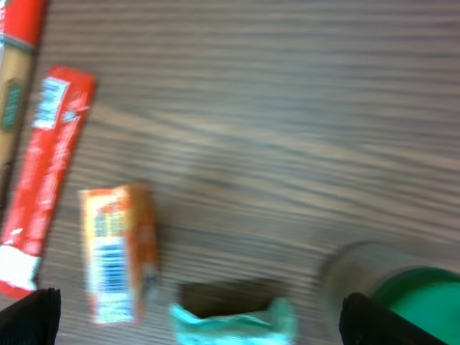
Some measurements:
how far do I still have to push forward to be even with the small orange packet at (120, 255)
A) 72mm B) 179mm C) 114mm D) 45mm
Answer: A
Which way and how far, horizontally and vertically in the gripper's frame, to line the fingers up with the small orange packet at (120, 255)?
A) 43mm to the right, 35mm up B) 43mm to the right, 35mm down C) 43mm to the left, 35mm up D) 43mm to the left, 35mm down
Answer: D
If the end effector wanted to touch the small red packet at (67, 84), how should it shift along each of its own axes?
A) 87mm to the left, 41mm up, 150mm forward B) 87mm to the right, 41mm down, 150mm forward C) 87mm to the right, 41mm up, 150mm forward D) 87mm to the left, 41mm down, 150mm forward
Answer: A
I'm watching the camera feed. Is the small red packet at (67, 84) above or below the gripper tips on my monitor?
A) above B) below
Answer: A
